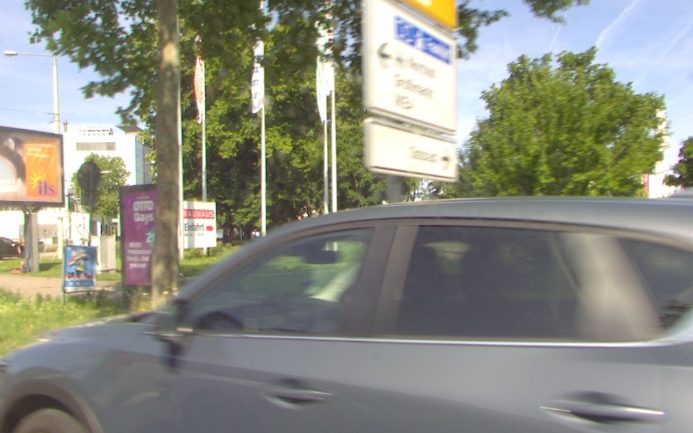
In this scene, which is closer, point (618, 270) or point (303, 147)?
point (618, 270)

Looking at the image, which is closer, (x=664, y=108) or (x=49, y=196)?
(x=664, y=108)

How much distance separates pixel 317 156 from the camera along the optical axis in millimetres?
41814

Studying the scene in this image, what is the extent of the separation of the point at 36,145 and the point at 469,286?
912 inches

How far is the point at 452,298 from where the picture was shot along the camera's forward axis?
2258 millimetres

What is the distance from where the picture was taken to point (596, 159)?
11.7 m

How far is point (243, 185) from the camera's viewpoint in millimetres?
50037

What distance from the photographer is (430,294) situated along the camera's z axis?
84.2 inches

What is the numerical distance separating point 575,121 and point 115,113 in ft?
28.6

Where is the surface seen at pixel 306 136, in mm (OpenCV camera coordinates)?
(-3472, -6681, 50478)

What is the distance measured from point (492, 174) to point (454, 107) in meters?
5.83

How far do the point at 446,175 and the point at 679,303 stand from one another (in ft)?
17.2

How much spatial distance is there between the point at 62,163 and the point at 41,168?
89cm

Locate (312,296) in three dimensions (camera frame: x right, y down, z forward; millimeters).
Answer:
(-229, 513, 3783)

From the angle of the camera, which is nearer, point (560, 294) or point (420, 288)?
point (560, 294)

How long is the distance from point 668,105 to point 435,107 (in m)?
15.8

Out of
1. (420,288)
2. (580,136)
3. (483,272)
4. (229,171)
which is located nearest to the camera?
(420,288)

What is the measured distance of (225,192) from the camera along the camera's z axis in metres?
49.7

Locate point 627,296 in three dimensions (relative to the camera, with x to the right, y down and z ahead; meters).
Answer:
(0.80, 0.22, 1.66)

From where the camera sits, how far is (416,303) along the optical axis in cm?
215

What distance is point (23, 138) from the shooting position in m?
21.6

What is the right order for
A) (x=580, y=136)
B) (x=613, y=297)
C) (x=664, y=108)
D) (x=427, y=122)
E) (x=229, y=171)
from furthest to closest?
(x=229, y=171), (x=664, y=108), (x=580, y=136), (x=427, y=122), (x=613, y=297)

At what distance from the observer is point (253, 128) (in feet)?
145
